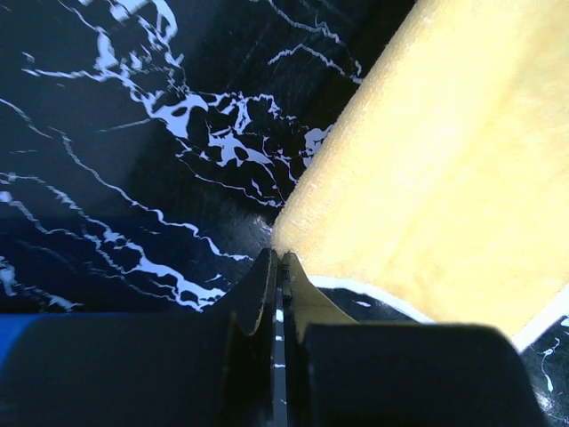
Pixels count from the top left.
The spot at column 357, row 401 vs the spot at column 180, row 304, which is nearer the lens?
Checking the spot at column 357, row 401 against the spot at column 180, row 304, the one with less depth is the spot at column 357, row 401.
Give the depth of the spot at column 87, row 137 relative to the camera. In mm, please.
The camera sees the spot at column 87, row 137 at a depth of 207 mm.
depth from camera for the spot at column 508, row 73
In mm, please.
Measured from the camera, the spot at column 508, row 73 is 195 mm away.
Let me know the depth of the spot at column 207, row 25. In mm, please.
The distance from the camera to the spot at column 207, row 25 comes out to 189 mm.
